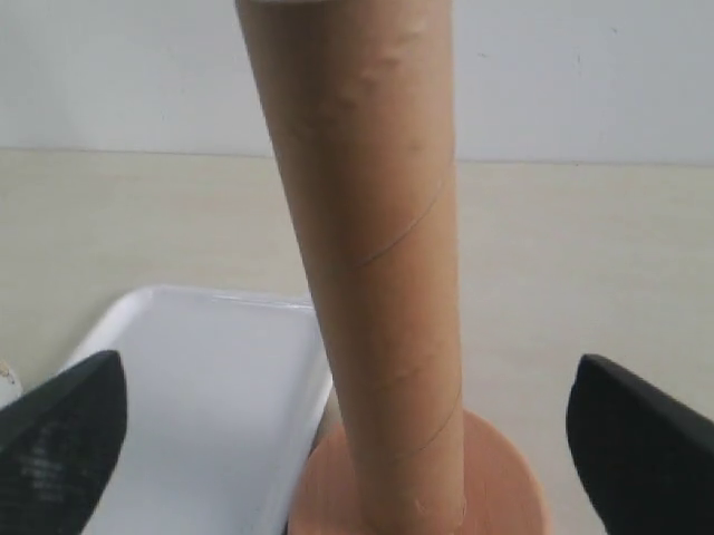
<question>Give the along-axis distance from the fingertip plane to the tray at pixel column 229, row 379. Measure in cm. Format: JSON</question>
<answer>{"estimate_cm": 22.2}</answer>
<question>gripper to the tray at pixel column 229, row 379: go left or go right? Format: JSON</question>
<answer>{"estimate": "left"}</answer>
